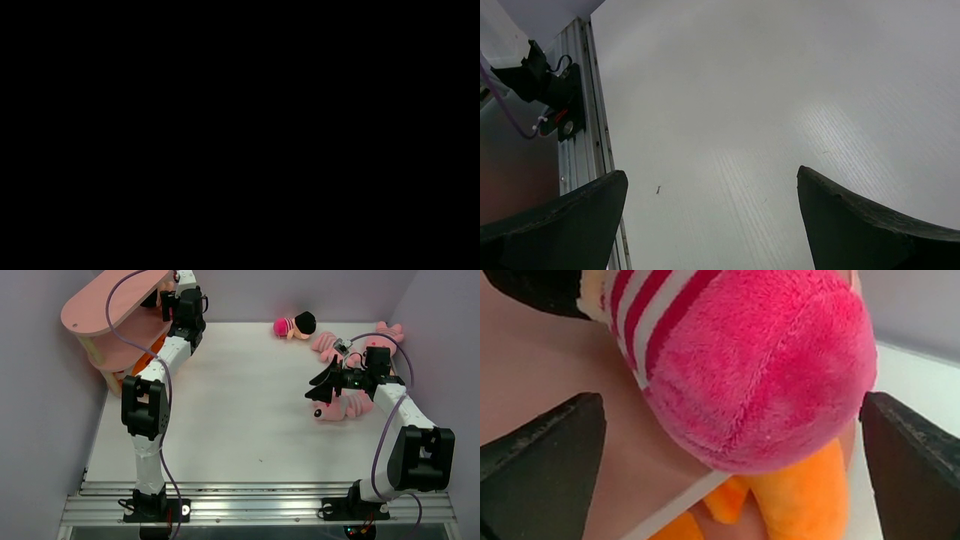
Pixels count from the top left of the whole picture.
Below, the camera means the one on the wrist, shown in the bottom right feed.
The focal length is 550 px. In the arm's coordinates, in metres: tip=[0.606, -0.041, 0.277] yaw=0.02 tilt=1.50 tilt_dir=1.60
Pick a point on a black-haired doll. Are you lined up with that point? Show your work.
Black-haired doll: at (736, 334)
Going straight down, the gripper lands at: (732, 401)
Offset right in the image ≈ 0.004 m
Offset up in the image ≈ 0.008 m
Image right, in the arm's axes = (cos(yaw), sin(yaw)) = (cos(0.02), sin(0.02)) = (1.000, 0.020)
Image up, in the arm's axes = (-sin(yaw), cos(yaw)) = (-0.020, 1.000)
Move = offset right × image right + offset up × image up = 0.004 × (1.000, 0.020) + 0.008 × (-0.020, 1.000) = (0.004, 0.008) m
Goal = tip + move = (0.606, -0.041) + (0.004, 0.008) = (0.610, -0.033) m
Length of the move = √(0.004² + 0.008²) = 0.009 m
Lined up (within 0.02 m)? 0.009 < 0.02, so yes
